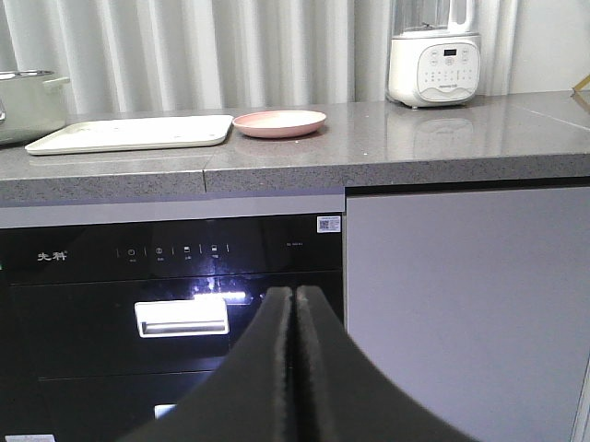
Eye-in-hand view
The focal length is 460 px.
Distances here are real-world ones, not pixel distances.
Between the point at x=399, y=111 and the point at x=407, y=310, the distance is 20.4 in.
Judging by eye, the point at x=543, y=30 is 48.9 in from the camera.
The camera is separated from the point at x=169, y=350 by 33.6 in.
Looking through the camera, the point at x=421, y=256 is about 30.8 in away.
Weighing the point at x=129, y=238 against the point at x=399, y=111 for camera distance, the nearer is the point at x=129, y=238.
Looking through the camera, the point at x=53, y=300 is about 32.2 in away.
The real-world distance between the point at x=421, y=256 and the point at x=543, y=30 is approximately 33.5 in.
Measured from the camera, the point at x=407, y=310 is 32.4 in away.
